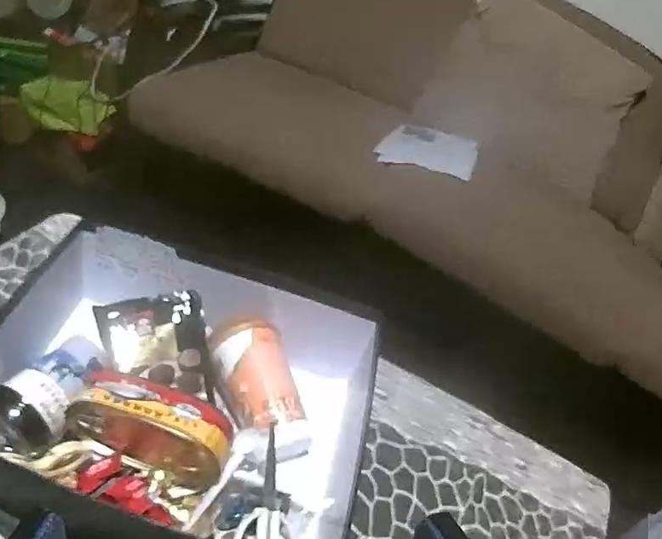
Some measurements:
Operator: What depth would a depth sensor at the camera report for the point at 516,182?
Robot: 127 cm
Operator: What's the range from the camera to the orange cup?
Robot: 48 cm
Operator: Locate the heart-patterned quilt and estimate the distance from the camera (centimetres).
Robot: Not in view
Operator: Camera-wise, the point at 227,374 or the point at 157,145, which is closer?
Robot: The point at 227,374
